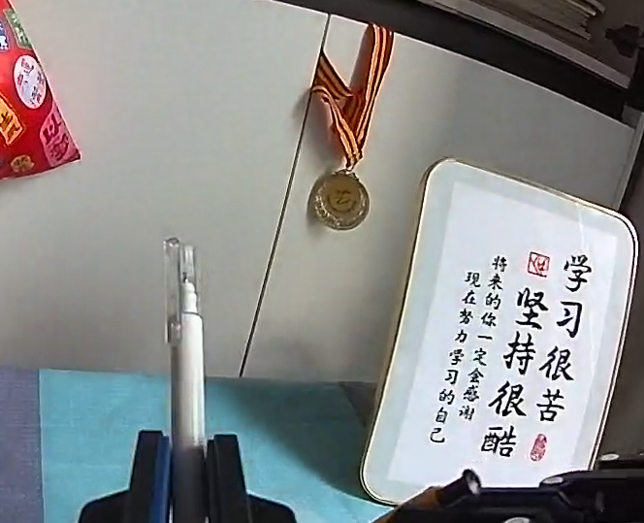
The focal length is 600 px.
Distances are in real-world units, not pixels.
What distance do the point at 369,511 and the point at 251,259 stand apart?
0.358 meters

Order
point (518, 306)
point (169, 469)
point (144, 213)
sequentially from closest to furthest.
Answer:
point (169, 469) → point (518, 306) → point (144, 213)

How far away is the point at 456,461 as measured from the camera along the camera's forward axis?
399 millimetres

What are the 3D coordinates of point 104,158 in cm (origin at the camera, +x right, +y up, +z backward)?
(-21.5, 10.6, -56.3)

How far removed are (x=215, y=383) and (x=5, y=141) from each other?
0.265m

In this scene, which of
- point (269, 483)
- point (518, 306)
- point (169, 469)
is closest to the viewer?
point (169, 469)

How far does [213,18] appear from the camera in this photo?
1.796 ft

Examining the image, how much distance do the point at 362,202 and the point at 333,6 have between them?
0.220 metres

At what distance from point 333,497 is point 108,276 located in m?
0.367

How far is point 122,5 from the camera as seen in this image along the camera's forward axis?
0.509m

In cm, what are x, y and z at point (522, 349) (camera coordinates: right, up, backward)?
(14.7, -6.1, -41.2)

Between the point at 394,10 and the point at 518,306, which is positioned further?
the point at 394,10

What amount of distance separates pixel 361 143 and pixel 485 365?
32.2cm

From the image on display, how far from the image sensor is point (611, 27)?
0.822 metres

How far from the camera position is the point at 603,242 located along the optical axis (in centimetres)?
43.0

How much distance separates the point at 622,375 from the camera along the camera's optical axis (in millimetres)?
869

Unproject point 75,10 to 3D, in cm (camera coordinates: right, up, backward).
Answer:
(-22.1, 24.3, -49.2)

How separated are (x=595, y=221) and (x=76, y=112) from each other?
47.6cm

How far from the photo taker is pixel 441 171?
16.03 inches

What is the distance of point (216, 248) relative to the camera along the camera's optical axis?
0.651 meters

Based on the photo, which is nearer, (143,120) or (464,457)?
(464,457)

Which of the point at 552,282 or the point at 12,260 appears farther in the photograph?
the point at 12,260

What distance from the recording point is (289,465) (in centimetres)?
40.1
